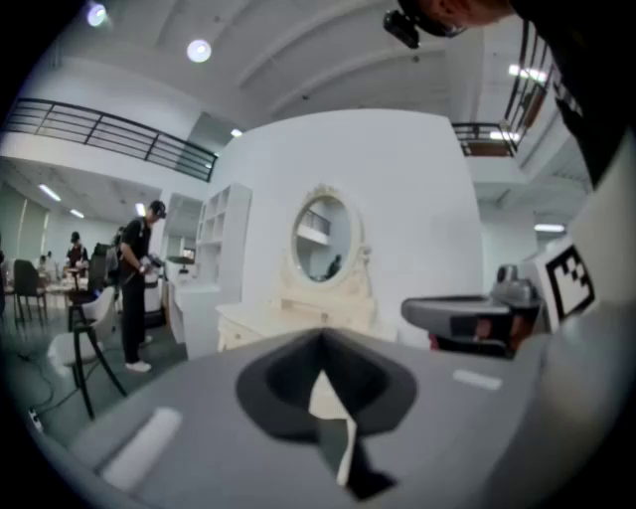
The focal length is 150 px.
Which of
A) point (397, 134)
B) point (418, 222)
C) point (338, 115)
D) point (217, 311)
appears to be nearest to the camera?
point (418, 222)

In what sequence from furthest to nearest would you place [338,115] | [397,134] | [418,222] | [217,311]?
[217,311] → [338,115] → [397,134] → [418,222]

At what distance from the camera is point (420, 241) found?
654mm

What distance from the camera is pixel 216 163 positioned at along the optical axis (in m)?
2.821

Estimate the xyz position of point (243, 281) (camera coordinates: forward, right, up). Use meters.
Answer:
(1.426, -0.774, -0.281)

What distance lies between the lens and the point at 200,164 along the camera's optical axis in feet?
8.447

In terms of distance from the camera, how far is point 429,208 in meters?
0.639

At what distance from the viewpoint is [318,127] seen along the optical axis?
1128mm

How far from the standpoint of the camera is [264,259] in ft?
4.125

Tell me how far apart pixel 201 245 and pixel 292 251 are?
1.477 metres

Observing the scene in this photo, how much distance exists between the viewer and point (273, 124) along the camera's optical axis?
159.7cm

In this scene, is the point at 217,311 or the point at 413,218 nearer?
the point at 413,218

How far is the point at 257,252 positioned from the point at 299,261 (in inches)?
20.99

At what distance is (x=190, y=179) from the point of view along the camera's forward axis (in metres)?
2.384

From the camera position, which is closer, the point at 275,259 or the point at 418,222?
the point at 418,222

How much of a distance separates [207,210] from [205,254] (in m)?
0.573

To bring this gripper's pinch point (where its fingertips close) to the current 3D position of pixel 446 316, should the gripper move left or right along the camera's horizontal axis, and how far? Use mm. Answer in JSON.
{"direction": "right", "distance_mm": 102}

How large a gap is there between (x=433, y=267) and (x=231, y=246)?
1.612 m

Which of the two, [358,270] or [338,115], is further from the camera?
[338,115]

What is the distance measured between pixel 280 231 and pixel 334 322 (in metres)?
0.817

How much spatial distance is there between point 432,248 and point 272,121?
533.4 cm

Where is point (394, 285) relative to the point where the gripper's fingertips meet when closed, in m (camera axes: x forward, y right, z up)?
(0.592, 0.367, -0.105)

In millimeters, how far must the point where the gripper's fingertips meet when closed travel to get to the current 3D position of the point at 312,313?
790

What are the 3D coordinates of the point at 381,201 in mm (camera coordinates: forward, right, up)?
(781, 345, 299)

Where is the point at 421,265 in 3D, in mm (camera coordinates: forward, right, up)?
(641, 493, -55)

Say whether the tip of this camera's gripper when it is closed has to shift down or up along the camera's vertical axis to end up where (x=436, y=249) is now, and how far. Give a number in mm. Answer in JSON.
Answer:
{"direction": "up", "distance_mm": 79}

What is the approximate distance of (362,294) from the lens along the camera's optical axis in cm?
74.0
